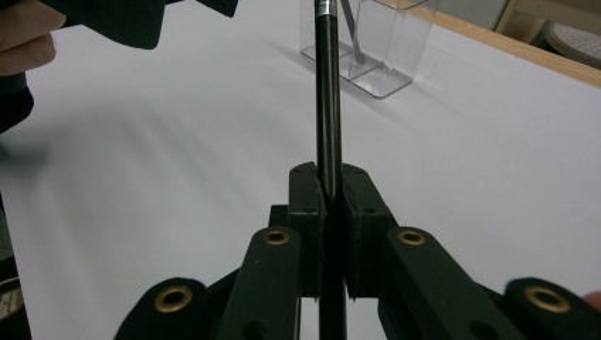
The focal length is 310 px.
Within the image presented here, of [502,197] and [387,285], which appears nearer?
[387,285]

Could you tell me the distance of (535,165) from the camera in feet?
0.82

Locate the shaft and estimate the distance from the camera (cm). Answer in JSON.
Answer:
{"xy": [326, 99], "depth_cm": 8.2}

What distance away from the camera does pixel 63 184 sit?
0.23 m

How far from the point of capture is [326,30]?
0.09 m

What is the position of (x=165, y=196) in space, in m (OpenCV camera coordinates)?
(-0.098, 0.019, 0.225)

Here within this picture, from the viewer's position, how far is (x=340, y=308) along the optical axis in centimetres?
8.2

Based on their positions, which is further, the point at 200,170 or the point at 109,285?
the point at 200,170

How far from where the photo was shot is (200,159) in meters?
0.25

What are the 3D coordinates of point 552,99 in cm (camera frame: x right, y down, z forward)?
(25.4, -7.1, 30.8)

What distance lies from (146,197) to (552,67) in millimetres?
483

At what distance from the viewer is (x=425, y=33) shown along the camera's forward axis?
0.928 feet

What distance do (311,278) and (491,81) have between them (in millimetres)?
350

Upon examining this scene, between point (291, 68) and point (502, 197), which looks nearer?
point (502, 197)

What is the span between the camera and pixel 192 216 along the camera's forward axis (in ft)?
0.70

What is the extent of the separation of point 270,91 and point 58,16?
185 mm

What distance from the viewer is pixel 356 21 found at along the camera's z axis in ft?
0.91

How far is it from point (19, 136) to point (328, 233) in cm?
31.4
